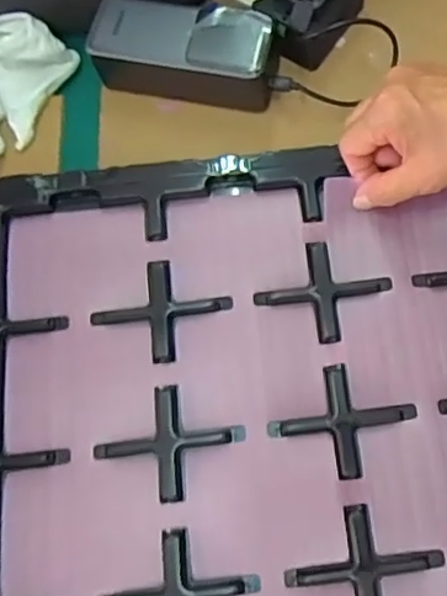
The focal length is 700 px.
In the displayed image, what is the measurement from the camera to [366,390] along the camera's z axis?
0.434m

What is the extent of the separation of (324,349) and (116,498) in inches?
5.97

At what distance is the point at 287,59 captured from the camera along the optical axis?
1.708ft

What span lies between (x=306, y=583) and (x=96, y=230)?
10.15 inches

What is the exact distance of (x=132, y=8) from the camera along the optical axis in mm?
490

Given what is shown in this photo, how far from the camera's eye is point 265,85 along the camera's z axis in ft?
1.622

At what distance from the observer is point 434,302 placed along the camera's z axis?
44.5cm

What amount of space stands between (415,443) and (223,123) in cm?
26.4

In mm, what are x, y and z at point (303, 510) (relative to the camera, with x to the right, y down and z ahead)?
(47, 123, 417)

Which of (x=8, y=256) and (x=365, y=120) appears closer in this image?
(x=365, y=120)

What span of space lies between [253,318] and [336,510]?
0.413 ft

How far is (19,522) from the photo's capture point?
0.428 meters

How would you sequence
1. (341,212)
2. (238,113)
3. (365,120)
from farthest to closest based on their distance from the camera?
(238,113)
(341,212)
(365,120)

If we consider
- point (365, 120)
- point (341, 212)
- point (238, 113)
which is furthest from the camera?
point (238, 113)

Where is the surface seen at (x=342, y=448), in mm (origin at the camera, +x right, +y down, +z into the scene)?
(72, 90, 426)

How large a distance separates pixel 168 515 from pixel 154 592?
41 millimetres

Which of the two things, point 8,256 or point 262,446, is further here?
point 8,256

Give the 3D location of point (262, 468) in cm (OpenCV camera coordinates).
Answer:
(2.4, 10.0, 42.6)

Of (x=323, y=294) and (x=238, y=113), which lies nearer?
(x=323, y=294)

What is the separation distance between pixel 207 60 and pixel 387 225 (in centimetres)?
17.0

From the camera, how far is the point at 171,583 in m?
0.413

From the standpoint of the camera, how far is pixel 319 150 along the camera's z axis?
47.7cm

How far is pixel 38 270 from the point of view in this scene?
1.566 ft
